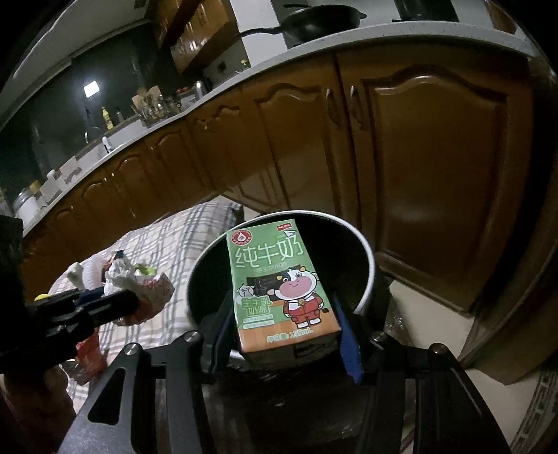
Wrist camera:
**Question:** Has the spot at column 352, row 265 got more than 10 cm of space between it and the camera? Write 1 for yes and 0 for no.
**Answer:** 1

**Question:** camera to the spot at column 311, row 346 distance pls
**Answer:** The camera is 9.5 cm from the spot at column 311, row 346.

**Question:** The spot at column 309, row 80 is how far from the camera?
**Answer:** Close to 42.9 cm.

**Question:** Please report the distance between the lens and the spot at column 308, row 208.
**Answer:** About 80.8 cm.

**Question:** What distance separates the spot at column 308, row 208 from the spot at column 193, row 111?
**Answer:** Approximately 93.9 cm.

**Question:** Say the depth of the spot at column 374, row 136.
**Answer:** I'd estimate 41.9 cm.

